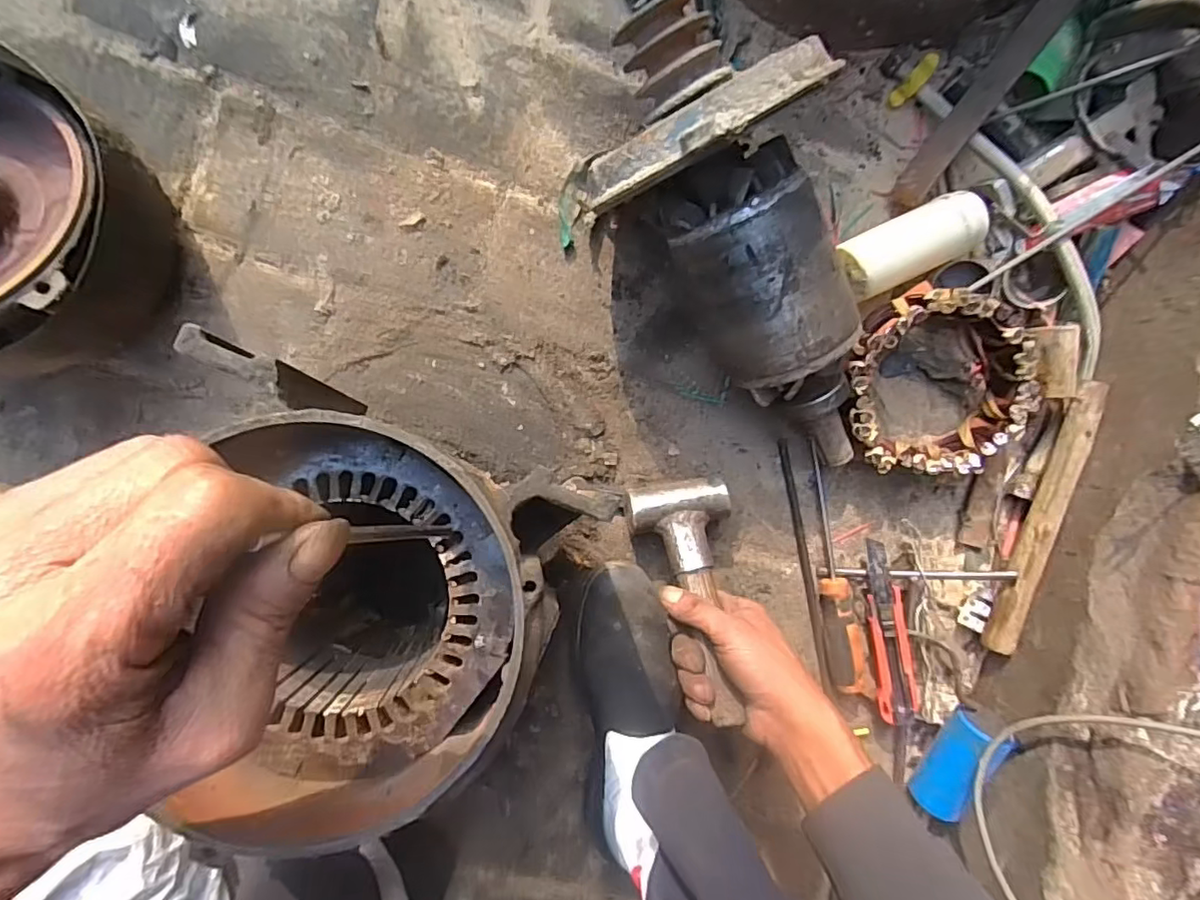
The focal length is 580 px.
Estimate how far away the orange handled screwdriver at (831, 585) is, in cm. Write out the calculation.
Edges: (813, 440), (846, 694)
True size parallel to the image plane ≈ 24.3 cm
Size in pixels = √((846 − 813)² + (694 − 440)²) = 256 px
Distance from the camera = focal length × true size / size in pixels = 580 × 24.3 / 256 = 55.1 cm
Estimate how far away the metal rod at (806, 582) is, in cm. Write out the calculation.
Edges: (782, 438), (828, 695)
True size parallel to the image plane ≈ 25.1 cm
Size in pixels = √((828 − 782)² + (695 − 438)²) = 261 px
Distance from the camera = focal length × true size / size in pixels = 580 × 25.1 / 261 = 55.8 cm
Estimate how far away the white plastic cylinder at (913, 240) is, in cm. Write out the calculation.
Edges: (846, 274), (988, 209)
True size parallel to the image plane ≈ 13.9 cm
Size in pixels = √((988 − 846)² + (274 − 209)²) = 156 px
Distance from the camera = focal length × true size / size in pixels = 580 × 13.9 / 156 = 51.7 cm
